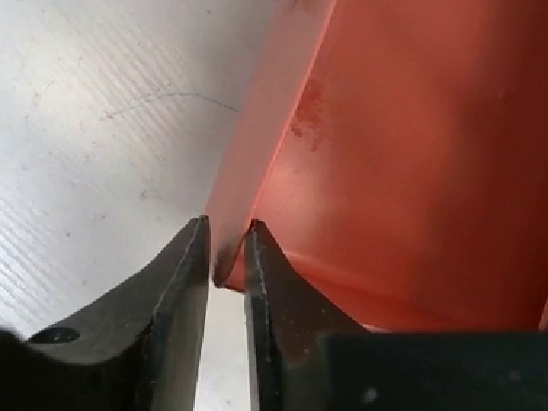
Does the camera see point <470, 13> at a greater distance than point <210, 29>?
No

is point <236, 12> behind point <359, 206> depth-wise
Yes

What depth does the camera see point <535, 21> at?
222 mm

How far from point <236, 12> is point <95, 19>?
66 mm

Please tell me the depth of point <95, 19> as seen from the camera.
250 mm

